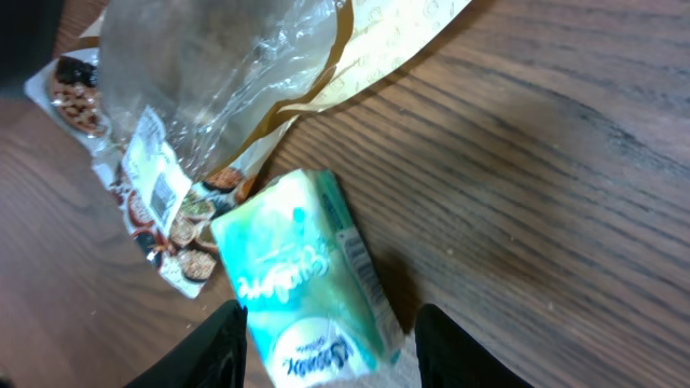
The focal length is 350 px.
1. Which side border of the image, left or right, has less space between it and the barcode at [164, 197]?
left
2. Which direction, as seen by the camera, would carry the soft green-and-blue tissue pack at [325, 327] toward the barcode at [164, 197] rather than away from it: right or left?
left
